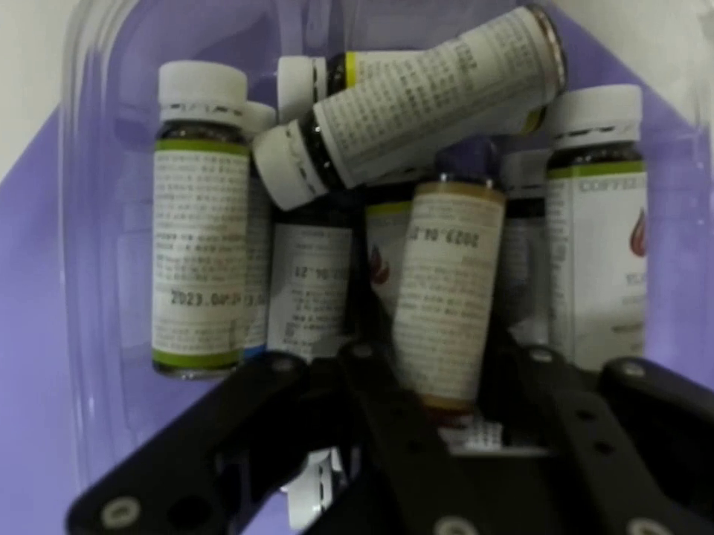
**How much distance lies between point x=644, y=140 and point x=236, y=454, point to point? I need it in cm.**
16.3

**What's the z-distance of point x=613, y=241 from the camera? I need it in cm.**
14.5

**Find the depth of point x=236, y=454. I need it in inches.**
3.8

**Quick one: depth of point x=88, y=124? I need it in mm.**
167

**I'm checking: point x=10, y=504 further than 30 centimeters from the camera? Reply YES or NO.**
NO.

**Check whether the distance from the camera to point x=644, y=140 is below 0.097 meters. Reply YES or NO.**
NO.

